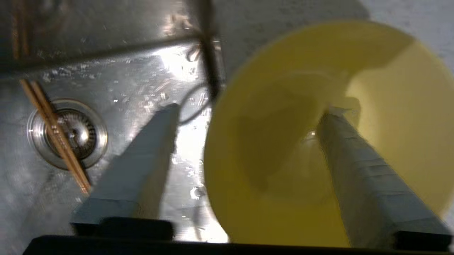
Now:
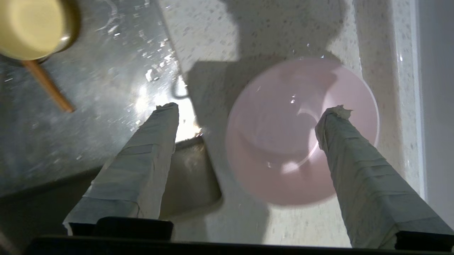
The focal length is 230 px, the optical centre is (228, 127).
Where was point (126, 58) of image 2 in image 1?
[171, 168]
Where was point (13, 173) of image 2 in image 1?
out of view
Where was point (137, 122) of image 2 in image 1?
hidden
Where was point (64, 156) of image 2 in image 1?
out of view
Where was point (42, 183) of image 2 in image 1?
out of view
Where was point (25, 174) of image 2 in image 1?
out of view
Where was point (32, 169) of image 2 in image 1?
out of view
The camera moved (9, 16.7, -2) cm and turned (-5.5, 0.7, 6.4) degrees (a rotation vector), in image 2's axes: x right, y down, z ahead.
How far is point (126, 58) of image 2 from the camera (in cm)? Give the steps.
Match in image 1: (171, 168)
Lens distortion: small
With the camera's turn undone = (171, 168) rotated by (5.5, -0.7, -6.4) degrees = (172, 152)
Shift in y = 152 - 58 = 94 px
Pixels from centre = 152 - 127 = 25 px
Depth = (focal length · move down - pixels from centre · move ahead) / shift = (230 · 16.7 - 25 · (-2)) / 94 = (3841 - (-50)) / 94 = 3891 / 94 = 41.4 cm
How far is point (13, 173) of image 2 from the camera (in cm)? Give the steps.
Match in image 1: out of view, so can't triangulate
Estimated depth ≈ 44.3 cm
